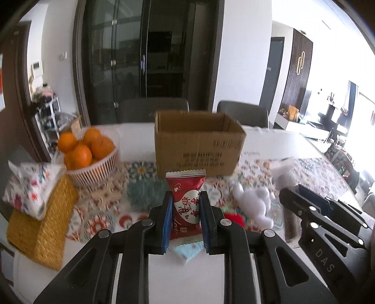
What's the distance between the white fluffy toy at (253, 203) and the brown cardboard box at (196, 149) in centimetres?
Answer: 19.3 centimetres
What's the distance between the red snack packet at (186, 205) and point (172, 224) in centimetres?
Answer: 1.9 centimetres
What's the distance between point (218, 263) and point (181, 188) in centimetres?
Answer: 23.6 centimetres
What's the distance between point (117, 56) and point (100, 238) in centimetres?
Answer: 167.6 centimetres
